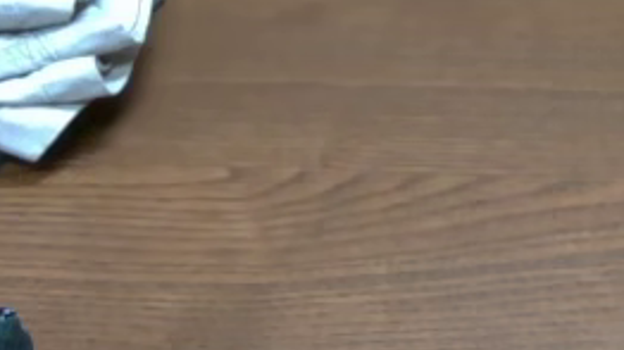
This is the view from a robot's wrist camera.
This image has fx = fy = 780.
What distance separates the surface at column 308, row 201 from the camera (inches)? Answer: Around 15.3 inches.
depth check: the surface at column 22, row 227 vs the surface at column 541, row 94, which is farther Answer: The surface at column 541, row 94.
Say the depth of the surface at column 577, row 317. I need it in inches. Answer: Around 12.7 inches.
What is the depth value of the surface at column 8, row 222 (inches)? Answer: Around 15.1 inches.
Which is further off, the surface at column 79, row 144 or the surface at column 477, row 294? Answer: The surface at column 79, row 144.
